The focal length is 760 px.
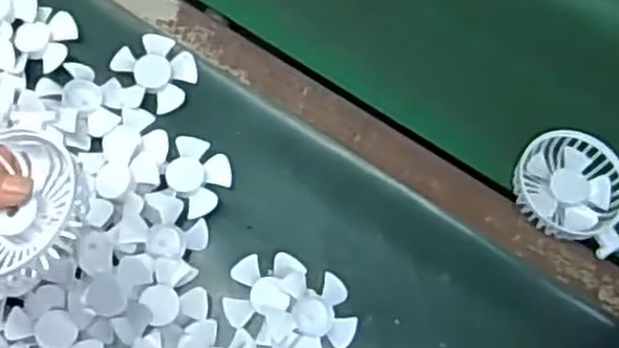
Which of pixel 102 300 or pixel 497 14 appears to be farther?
pixel 497 14

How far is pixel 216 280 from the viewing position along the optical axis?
627mm

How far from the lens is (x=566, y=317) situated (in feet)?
2.04

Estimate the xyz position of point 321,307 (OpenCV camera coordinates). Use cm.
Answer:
(1.0, 10.9, 62.1)

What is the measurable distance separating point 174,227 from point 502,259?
27.2 centimetres

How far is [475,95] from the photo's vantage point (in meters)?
0.71

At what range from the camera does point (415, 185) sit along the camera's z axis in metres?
0.67

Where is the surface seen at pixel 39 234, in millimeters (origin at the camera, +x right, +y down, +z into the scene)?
(-155, 35, 434)

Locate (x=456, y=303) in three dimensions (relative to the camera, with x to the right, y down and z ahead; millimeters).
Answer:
(122, 107, 637)

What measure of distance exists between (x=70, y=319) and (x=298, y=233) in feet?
0.64

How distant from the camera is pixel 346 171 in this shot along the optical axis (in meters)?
0.65

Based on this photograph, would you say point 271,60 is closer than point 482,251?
No

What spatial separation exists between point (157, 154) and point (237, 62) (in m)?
0.12

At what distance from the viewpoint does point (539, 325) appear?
624 mm

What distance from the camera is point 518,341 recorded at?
0.62m

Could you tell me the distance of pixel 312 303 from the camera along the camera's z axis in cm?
62.1

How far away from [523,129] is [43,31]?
445 millimetres

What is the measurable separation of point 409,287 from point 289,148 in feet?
0.51

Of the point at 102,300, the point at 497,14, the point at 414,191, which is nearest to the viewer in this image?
the point at 102,300

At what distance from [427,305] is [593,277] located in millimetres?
145

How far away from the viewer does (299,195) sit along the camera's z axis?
0.65m

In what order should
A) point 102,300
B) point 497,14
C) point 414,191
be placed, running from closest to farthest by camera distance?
point 102,300 < point 414,191 < point 497,14
